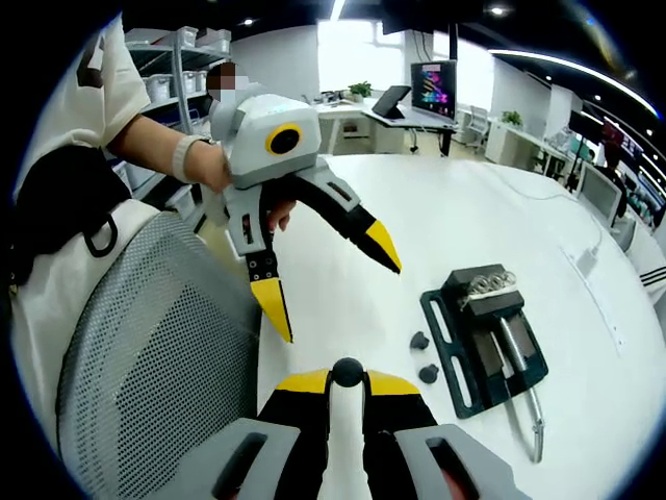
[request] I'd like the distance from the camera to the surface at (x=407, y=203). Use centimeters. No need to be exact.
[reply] 39 cm
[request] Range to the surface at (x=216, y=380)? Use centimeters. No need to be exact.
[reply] 17 cm
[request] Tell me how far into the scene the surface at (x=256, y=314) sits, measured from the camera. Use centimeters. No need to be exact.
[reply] 25 cm
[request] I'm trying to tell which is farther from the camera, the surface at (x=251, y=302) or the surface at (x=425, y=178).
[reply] the surface at (x=425, y=178)
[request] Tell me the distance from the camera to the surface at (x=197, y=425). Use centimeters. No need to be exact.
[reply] 13 cm
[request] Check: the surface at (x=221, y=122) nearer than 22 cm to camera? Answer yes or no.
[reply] yes
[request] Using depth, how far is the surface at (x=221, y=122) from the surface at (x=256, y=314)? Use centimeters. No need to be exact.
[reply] 21 cm
